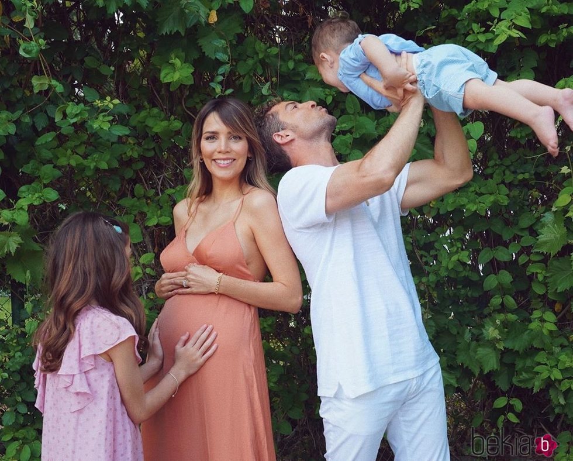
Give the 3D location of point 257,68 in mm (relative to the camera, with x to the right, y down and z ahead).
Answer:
(-130, -727, 3281)

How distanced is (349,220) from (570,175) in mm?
1750

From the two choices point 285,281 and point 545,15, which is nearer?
point 285,281

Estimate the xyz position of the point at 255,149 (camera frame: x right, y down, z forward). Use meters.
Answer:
(-0.12, -0.30, 2.71)

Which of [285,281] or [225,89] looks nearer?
[285,281]

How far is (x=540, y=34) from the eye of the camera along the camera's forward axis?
10.8 feet

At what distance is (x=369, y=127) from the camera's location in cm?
323

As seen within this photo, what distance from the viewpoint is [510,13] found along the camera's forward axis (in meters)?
3.05

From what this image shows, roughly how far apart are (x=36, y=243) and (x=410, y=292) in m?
1.80

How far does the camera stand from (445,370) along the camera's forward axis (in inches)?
138

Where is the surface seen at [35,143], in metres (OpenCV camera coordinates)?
(-1.08, -0.37, 3.14)

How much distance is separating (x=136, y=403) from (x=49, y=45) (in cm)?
175

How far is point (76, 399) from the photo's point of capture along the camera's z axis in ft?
7.32

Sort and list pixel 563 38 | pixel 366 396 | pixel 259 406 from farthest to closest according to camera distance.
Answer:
1. pixel 563 38
2. pixel 259 406
3. pixel 366 396

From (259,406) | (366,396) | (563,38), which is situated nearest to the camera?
(366,396)

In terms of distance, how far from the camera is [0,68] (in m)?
3.18

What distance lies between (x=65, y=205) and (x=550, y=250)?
2.22 metres

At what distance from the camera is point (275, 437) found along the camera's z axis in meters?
3.79

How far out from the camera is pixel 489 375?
3830 millimetres

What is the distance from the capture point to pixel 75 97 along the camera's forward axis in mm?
3396

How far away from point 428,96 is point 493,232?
1.70 metres

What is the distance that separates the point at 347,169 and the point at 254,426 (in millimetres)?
952

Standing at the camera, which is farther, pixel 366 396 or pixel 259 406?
pixel 259 406
